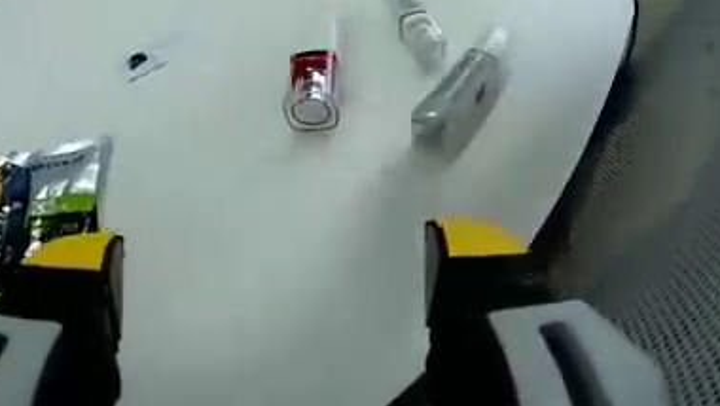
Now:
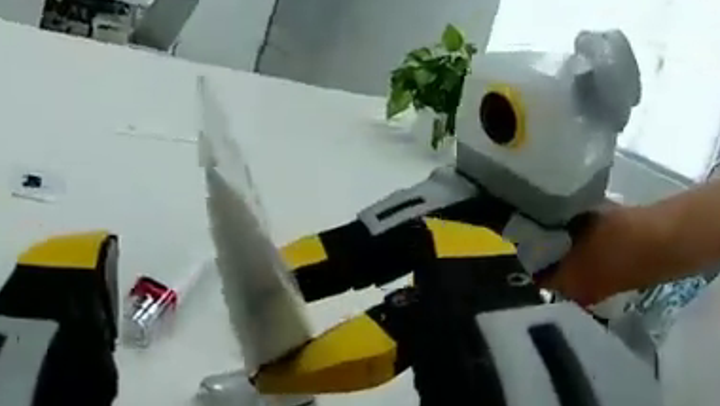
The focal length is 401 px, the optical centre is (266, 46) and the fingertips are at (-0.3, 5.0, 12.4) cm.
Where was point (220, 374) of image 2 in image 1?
[424, 100]
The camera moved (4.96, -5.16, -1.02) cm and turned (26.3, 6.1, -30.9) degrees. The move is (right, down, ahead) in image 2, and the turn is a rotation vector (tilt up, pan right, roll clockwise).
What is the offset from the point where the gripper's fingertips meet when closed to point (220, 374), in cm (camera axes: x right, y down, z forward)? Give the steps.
In image 1: (424, 100)
Lens distortion: too large to triangulate
Depth by eye ≈ 21.2 cm
Right of the camera ≈ -3.3 cm
Down from the camera ≈ 23.2 cm
From the fingertips = (right, down, depth) − fingertips = (-3.3, 23.2, 21.2) − (-0.3, 5.0, 12.4) = (-3.0, 18.2, 8.8) cm
Is that point where the fingertips would close? no
